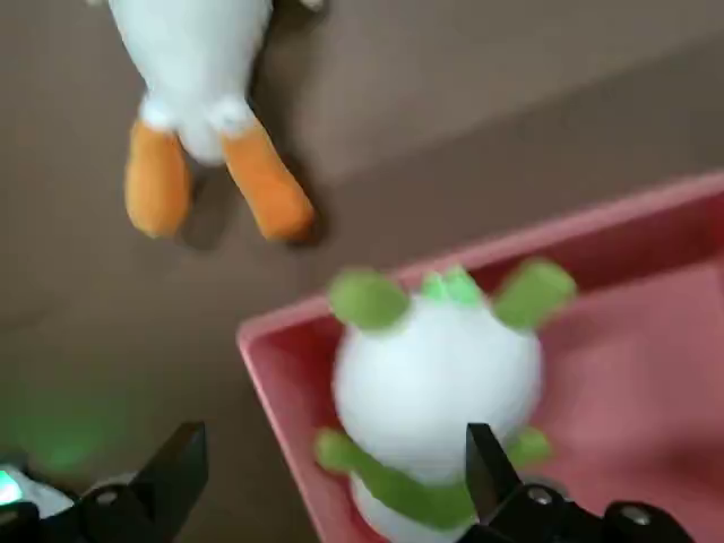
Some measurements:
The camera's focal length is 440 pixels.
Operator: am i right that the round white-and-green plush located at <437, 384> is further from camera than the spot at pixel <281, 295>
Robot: Nope
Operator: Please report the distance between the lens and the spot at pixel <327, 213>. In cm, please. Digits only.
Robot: 35.0
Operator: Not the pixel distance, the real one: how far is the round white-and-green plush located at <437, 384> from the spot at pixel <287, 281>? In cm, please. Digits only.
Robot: 19.3
